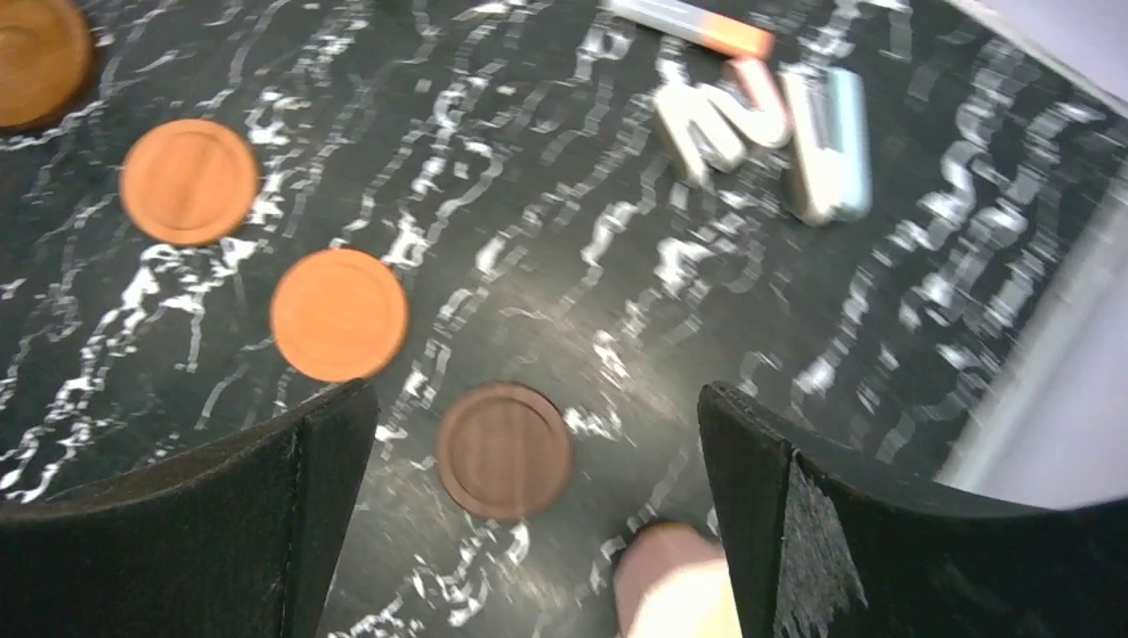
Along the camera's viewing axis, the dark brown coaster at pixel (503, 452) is 380mm out.
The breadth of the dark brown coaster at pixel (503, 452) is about 89mm.
